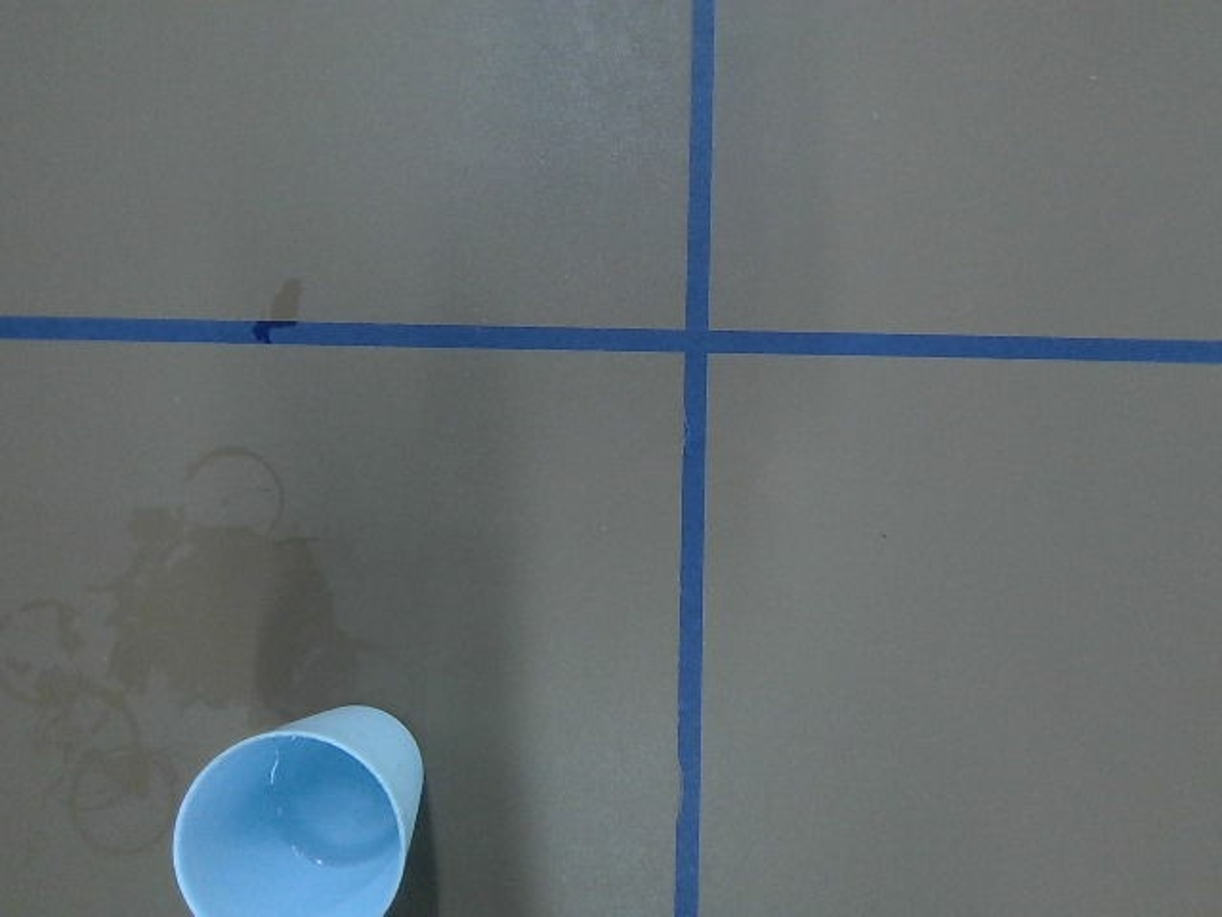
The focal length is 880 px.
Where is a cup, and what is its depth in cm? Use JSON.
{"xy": [294, 826], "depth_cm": 35.9}
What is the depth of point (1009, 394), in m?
0.39
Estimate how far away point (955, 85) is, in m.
0.39
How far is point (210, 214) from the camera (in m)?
0.38
